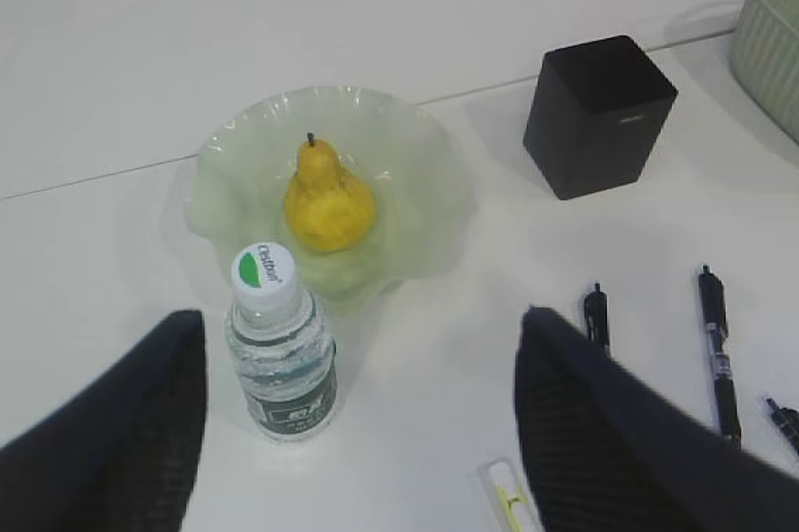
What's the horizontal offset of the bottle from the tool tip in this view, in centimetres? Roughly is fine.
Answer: left 4
